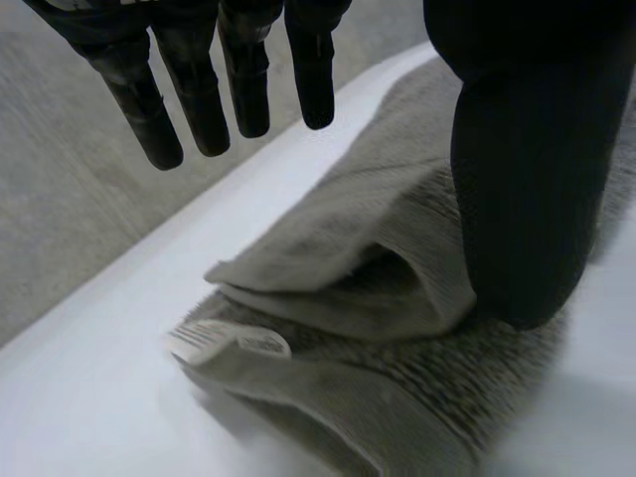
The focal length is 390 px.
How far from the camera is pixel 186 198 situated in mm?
668

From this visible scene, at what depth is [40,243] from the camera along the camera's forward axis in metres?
0.545

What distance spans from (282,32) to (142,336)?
0.653 m

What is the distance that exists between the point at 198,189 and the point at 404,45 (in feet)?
2.199

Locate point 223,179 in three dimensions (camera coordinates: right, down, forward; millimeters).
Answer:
(-171, -112, 697)

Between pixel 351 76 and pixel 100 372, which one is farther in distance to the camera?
pixel 351 76

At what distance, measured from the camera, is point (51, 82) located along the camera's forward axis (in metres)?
0.544

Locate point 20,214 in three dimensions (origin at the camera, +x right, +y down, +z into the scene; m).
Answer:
(-0.409, -0.038, 0.530)

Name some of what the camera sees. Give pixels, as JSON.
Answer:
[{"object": "small white label", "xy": [203, 339]}, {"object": "towel", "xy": [338, 268]}]

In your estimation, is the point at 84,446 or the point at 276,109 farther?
the point at 276,109

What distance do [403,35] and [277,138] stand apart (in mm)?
495

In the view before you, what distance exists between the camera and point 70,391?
13.35 inches

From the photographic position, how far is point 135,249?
59.5cm

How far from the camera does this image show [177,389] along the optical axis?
290mm

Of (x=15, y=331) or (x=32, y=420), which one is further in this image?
(x=15, y=331)

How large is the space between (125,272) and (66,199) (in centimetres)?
15.0

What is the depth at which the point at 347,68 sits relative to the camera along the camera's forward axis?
87.8 centimetres

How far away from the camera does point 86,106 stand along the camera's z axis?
572 mm
